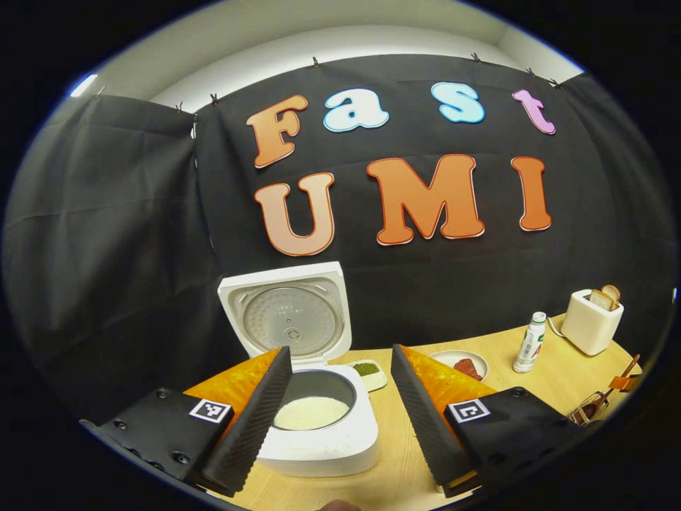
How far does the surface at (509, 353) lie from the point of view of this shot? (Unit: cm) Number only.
49.9
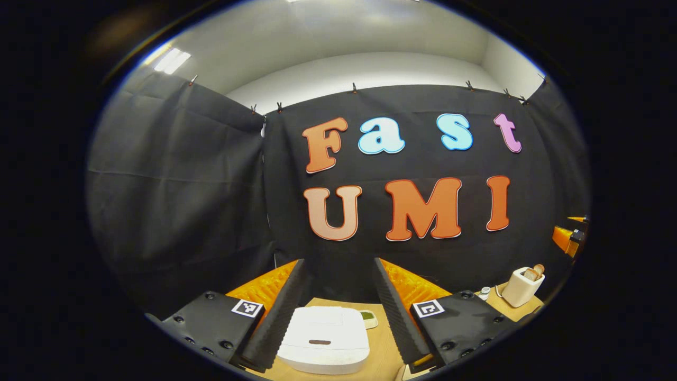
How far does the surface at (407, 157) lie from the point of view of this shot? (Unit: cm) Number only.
75.4
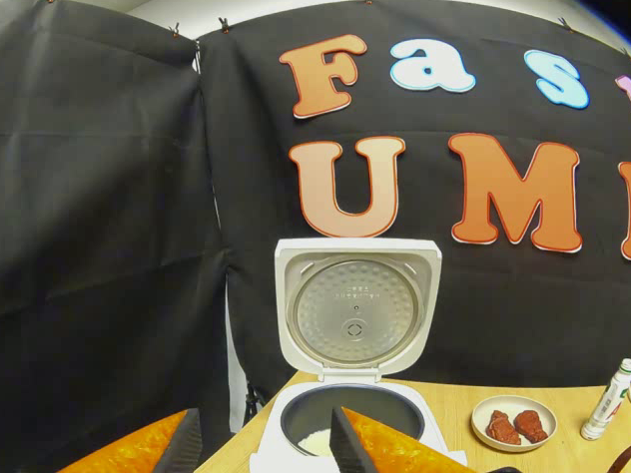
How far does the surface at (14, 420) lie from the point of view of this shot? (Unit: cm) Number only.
30.5
